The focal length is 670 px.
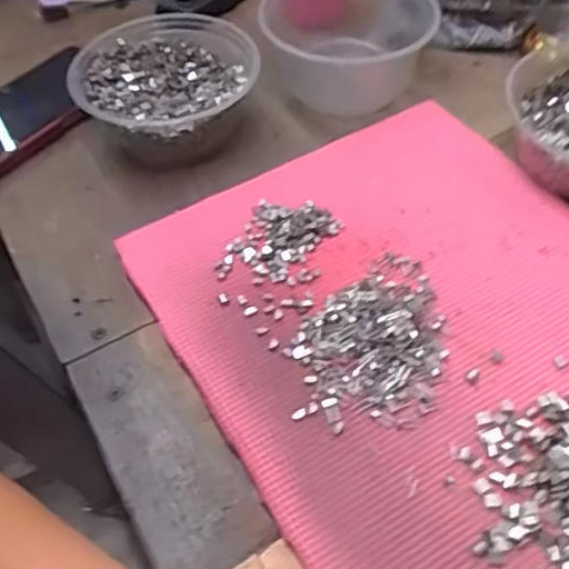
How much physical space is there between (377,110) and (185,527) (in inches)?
14.19

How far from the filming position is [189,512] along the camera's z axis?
0.349m

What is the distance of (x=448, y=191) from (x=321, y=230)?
0.309ft

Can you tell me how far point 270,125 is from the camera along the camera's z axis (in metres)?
0.526

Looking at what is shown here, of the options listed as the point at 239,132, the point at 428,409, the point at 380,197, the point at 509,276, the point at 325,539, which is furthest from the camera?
the point at 239,132

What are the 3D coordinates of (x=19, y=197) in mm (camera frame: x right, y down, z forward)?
(-203, -67, 512)

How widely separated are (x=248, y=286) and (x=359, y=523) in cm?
15.5

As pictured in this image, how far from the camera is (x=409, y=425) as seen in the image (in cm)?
35.9

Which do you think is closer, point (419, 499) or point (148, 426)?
point (419, 499)

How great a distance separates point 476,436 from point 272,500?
110 mm

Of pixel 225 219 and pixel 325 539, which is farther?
pixel 225 219

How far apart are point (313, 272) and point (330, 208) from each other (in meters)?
0.056

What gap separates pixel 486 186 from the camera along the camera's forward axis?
1.518 ft

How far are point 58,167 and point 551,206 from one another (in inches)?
14.17

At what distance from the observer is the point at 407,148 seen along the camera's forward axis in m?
0.492

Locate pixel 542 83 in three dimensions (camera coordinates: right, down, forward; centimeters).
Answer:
(18.9, -14.7, 49.2)

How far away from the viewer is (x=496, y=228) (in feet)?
1.444

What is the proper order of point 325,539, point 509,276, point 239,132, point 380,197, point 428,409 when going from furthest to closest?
point 239,132 > point 380,197 > point 509,276 > point 428,409 > point 325,539

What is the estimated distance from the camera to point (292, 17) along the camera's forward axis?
0.602m

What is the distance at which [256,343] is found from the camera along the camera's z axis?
39.2cm

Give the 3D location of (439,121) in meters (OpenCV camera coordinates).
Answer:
(0.117, -0.123, 0.510)

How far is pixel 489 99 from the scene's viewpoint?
57.5 cm

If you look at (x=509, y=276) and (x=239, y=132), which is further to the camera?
(x=239, y=132)
